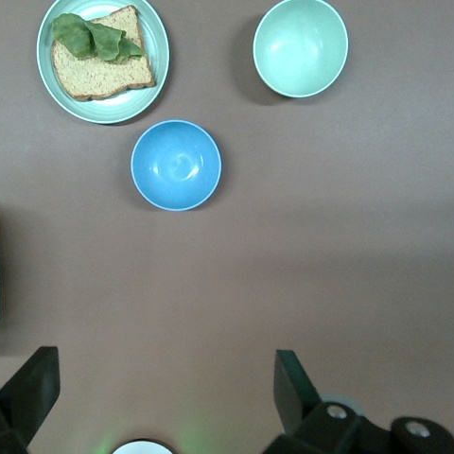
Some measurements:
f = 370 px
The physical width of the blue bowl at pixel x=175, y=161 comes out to 14 centimetres.
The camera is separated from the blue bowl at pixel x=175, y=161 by 59 centimetres.
